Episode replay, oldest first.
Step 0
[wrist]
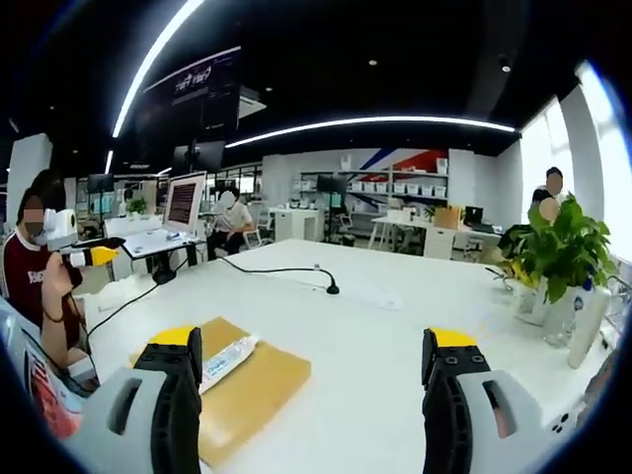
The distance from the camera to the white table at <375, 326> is 41 cm.
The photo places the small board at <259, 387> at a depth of 21 cm.
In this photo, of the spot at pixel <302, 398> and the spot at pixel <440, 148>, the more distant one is the spot at pixel <440, 148>.
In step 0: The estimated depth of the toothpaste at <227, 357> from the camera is 24 cm.
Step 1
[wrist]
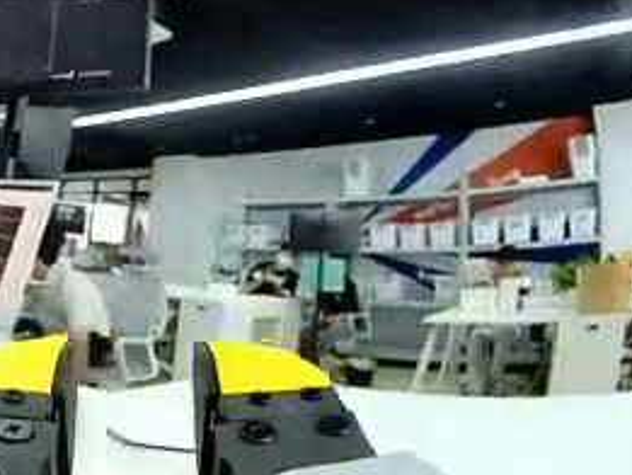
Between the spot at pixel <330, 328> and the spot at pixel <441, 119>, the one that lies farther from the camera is the spot at pixel <441, 119>.
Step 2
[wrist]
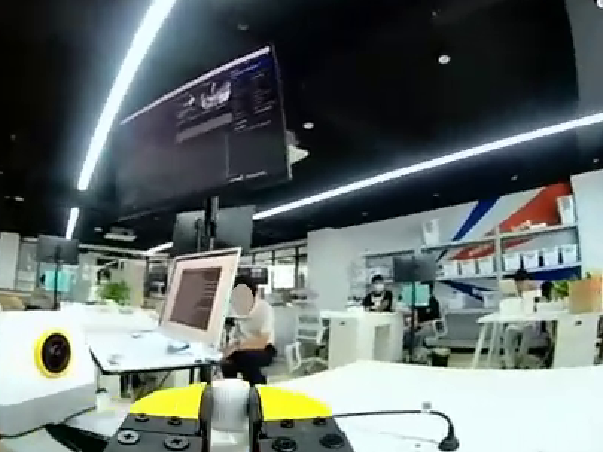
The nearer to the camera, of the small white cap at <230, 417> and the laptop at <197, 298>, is the small white cap.
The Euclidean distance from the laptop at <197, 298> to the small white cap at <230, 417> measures 69 cm.
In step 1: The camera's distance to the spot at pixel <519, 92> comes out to 479 cm.
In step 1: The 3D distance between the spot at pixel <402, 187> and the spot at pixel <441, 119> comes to 82 cm.
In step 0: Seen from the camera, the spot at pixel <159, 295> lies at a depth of 45 cm.
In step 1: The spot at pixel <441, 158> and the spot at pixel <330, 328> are 212 cm apart.
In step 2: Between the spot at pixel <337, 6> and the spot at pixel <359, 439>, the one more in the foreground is the spot at pixel <359, 439>.
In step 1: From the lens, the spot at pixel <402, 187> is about 542 cm away.
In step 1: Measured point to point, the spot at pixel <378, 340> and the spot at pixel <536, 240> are 180 cm apart.
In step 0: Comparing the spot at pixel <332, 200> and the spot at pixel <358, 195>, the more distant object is the spot at pixel <358, 195>.
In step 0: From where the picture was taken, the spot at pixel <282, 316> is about 45 cm away.
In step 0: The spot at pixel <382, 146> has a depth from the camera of 487 cm.
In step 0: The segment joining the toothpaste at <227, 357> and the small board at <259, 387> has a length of 6 cm.
